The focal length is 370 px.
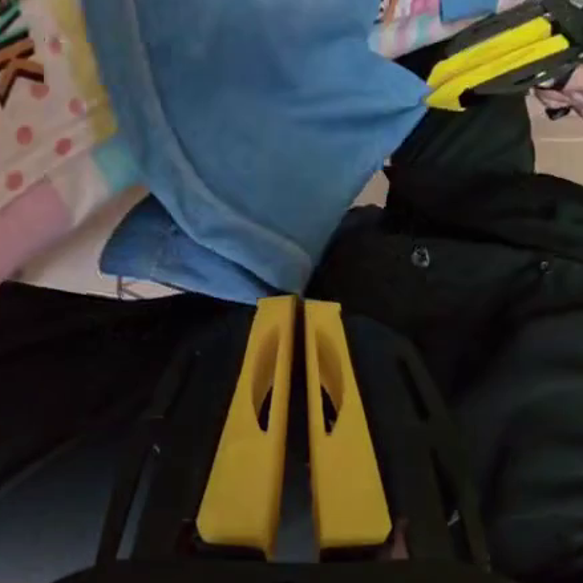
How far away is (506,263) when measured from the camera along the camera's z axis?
0.297 metres

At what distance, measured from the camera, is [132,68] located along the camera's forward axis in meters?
0.169

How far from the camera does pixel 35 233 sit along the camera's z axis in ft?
0.583

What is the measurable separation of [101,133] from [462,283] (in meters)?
0.292

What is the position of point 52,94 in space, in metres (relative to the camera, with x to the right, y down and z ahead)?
(-0.120, -0.099, 0.152)

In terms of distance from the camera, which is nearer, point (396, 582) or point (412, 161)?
point (396, 582)

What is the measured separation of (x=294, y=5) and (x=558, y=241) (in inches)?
11.80

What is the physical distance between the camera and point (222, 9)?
0.185 meters

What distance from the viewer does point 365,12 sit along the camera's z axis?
0.270 metres

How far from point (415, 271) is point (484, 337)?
0.086 meters

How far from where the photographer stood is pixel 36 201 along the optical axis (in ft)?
0.558

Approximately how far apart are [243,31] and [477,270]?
26.1 cm

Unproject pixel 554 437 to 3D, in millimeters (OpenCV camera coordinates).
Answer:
(186, 101, 212)

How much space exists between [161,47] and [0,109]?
0.297 feet

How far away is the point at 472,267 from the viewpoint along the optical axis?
1.009ft

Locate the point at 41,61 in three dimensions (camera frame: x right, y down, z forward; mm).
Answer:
(-121, -112, 139)

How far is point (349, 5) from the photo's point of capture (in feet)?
0.831

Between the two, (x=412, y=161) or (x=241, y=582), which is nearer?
(x=241, y=582)

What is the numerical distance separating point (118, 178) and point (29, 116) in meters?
0.066

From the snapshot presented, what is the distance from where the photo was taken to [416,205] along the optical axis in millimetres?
445
